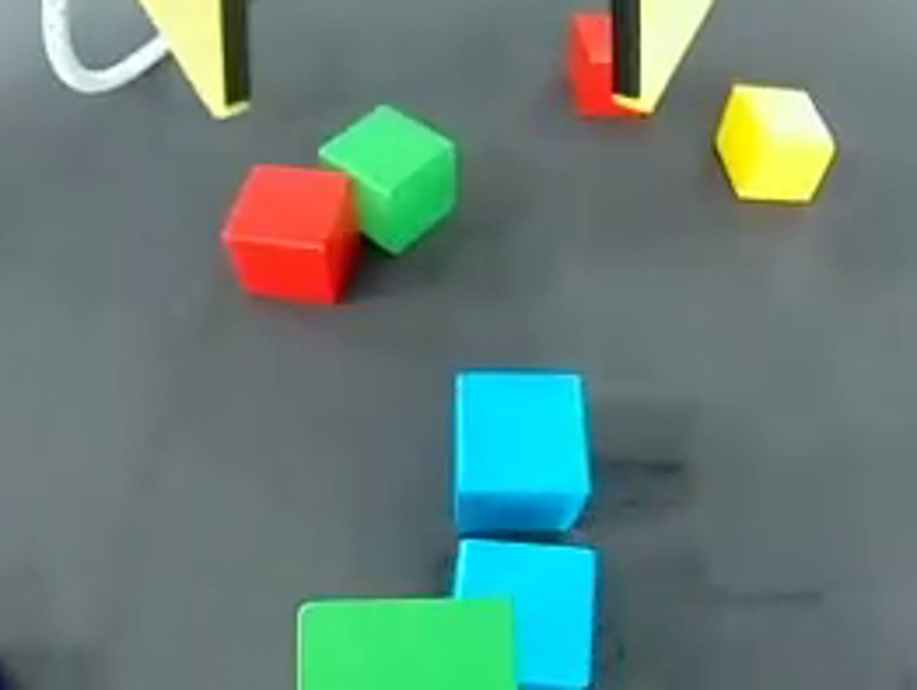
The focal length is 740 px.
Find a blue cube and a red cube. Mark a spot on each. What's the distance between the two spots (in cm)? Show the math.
Blue cube: pixel (523, 422), depth ≈ 17.0 cm
Red cube: pixel (295, 229), depth ≈ 19.8 cm
Offset in the image plane ≈ 8.1 cm
Depth offset = 19.8 - 17.0 = 2.8 cm
Total distance = √(offset in the image plane² + depth offset²) = √(8.1² + 2.8²) = 8.6 cm
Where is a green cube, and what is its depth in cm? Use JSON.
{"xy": [404, 681], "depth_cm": 9.5}
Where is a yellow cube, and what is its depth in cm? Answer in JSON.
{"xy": [778, 148], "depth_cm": 21.6}
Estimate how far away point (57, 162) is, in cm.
25.7
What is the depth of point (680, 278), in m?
0.224
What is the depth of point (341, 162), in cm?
20.9
